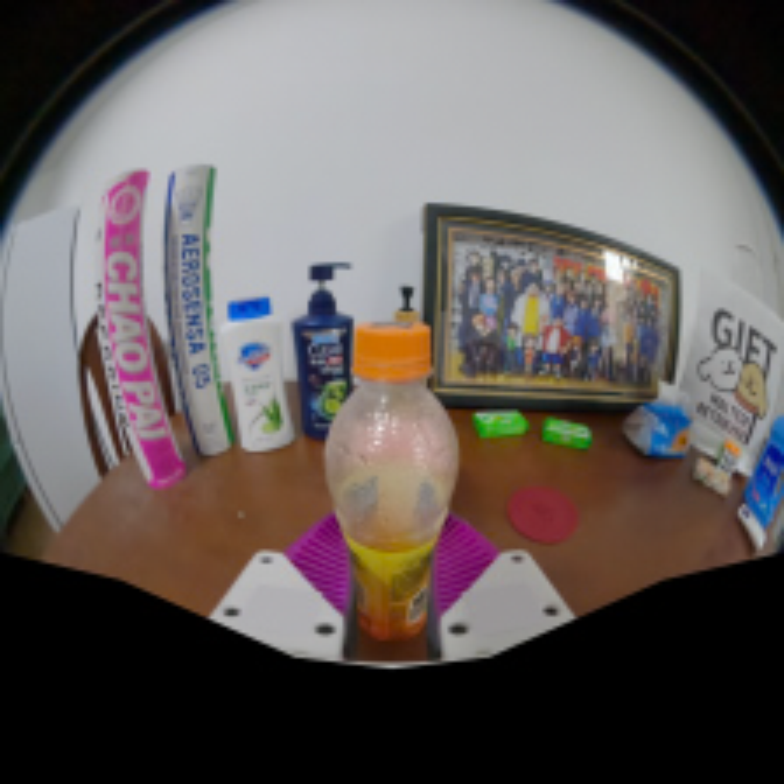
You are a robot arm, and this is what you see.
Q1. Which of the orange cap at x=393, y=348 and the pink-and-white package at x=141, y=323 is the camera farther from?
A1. the pink-and-white package

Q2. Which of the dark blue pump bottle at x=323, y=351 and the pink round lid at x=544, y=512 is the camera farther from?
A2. the dark blue pump bottle

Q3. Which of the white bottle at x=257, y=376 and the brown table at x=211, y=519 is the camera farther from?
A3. the white bottle

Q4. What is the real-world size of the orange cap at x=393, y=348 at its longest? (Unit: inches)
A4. approximately 0.9in

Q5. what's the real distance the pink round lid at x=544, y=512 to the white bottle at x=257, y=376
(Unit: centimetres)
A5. approximately 38.1cm

